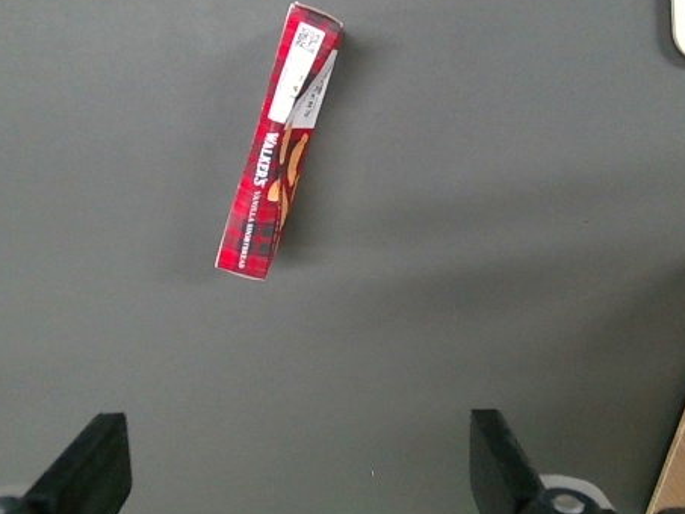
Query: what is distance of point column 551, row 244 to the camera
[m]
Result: 0.565 m
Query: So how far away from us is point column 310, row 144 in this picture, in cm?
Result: 53.6 cm
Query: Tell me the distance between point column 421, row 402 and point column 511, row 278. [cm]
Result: 16.0 cm
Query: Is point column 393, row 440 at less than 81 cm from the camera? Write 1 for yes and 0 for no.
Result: 1
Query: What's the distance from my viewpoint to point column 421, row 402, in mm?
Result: 618 mm
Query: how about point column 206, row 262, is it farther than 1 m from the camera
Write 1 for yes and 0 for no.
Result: 0
